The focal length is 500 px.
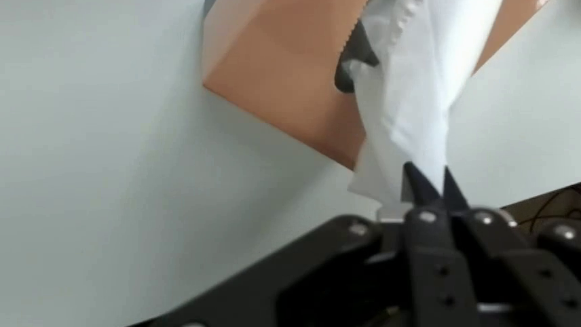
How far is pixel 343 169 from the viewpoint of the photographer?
0.451m

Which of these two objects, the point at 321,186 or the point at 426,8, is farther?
the point at 321,186

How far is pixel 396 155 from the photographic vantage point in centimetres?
16.3

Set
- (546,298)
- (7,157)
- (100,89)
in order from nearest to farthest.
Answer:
(546,298), (100,89), (7,157)

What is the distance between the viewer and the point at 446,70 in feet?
0.523

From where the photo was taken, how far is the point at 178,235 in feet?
1.549

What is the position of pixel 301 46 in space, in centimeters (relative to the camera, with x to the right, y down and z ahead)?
(0.6, -5.6, 23.6)

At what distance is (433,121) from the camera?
0.519 feet

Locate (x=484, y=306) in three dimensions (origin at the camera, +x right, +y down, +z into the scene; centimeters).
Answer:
(3.8, 2.8, 9.6)

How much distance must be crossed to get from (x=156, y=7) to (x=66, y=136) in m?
0.126

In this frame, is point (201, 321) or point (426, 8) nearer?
point (201, 321)

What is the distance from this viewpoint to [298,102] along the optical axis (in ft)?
0.834

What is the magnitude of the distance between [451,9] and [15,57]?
30.4 cm

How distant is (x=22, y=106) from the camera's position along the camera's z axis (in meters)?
0.374

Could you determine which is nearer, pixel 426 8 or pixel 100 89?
pixel 426 8

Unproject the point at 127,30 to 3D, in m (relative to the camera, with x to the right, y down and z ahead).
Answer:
(-0.110, -0.091, 0.348)

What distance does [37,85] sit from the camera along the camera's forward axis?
0.366m

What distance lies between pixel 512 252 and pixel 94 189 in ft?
1.264

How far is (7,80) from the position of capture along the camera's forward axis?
36.1 centimetres

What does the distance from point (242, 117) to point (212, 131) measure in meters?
0.027

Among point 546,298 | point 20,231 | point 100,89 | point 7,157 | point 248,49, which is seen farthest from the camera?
point 20,231

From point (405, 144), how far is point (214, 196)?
30.8cm

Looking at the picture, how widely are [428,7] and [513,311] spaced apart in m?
0.108
